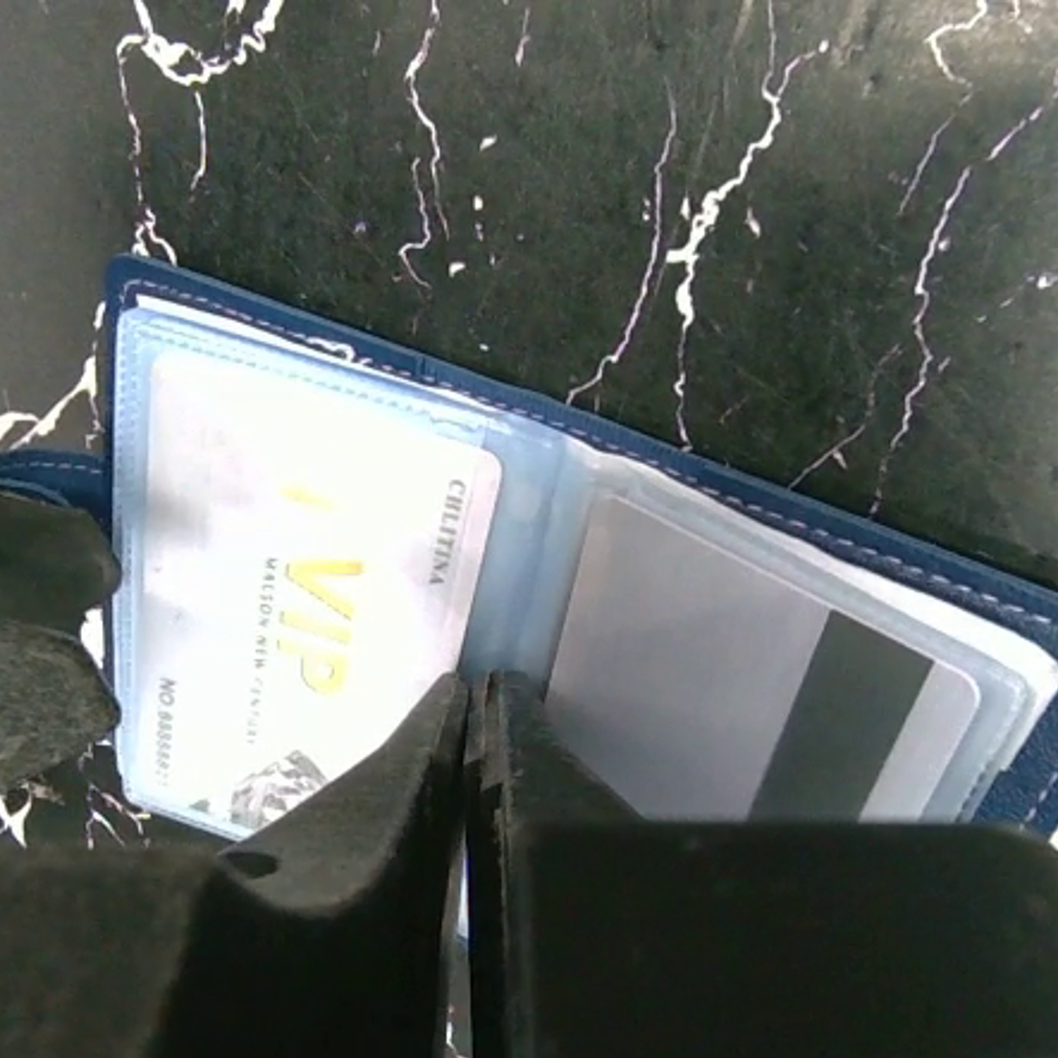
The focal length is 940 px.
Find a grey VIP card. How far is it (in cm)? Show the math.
Pixel: (717, 691)
Opposite edges: (565, 621), (926, 802)
Apparent size = sqrt((926 - 565)^2 + (802 - 621)^2) = 404 px
Physical size: about 5.5 cm
Distance from the camera = focal length * physical size / apparent size = 940 * 5.5 / 404 = 12.8 cm
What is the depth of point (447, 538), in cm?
14.0
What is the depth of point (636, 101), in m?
0.113
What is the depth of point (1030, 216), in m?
0.101
